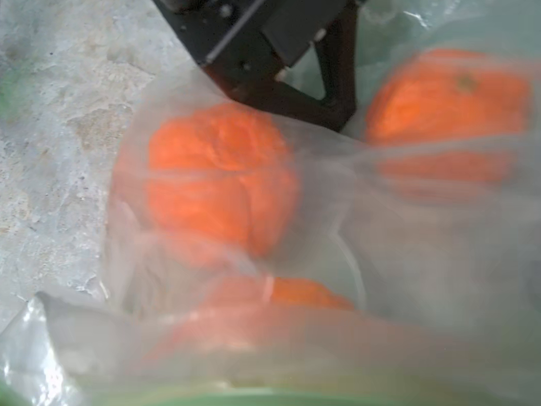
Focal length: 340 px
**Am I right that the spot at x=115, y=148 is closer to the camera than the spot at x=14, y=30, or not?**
Yes.

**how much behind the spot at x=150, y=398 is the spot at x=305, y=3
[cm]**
3.7

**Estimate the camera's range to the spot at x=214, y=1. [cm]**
11.5

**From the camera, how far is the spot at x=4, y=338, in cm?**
16.4

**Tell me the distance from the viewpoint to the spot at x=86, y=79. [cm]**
24.0

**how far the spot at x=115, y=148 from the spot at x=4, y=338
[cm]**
11.3

